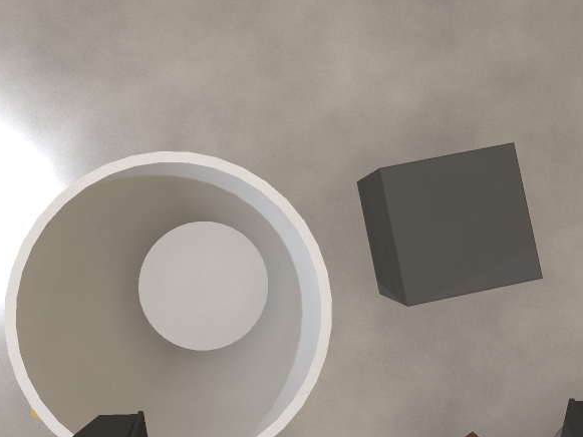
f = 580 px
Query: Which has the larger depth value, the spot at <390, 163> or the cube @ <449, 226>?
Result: Probably the spot at <390, 163>.
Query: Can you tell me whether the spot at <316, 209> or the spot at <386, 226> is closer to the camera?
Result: The spot at <386, 226> sits closer.
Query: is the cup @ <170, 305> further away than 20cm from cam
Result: yes
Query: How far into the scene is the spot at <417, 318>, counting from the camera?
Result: 26.2cm or so.
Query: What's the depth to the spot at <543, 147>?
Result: About 26.8cm.
